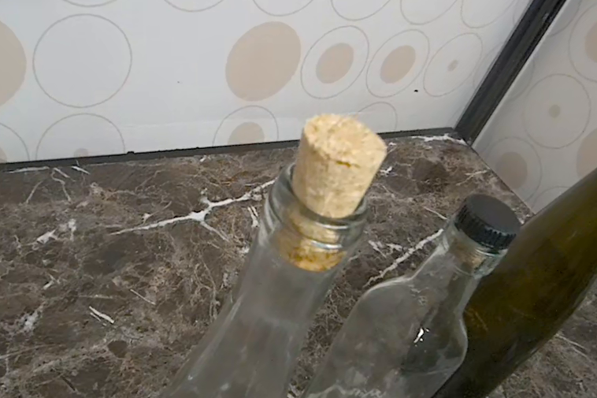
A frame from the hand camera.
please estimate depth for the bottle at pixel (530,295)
399 mm
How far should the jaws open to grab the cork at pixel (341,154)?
20 mm
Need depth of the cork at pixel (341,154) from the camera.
132 mm
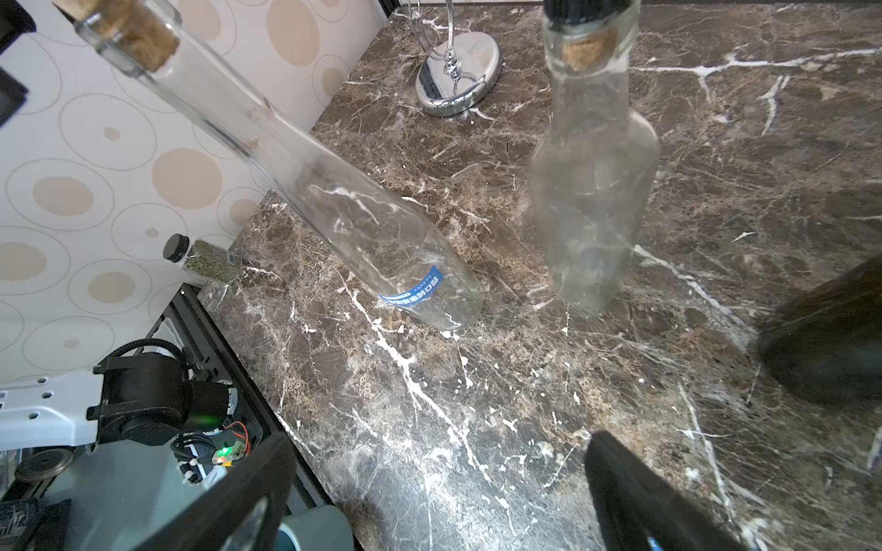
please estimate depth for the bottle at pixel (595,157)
139 mm
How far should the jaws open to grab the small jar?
54 mm
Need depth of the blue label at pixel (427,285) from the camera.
245 mm
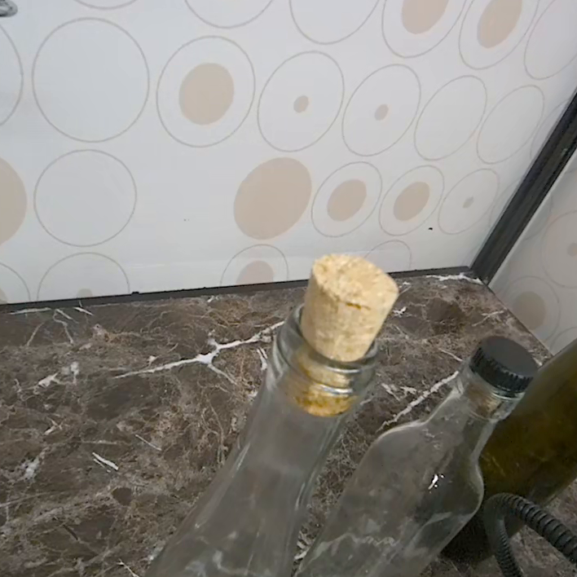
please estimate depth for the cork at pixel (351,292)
133 mm
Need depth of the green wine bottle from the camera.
405 mm
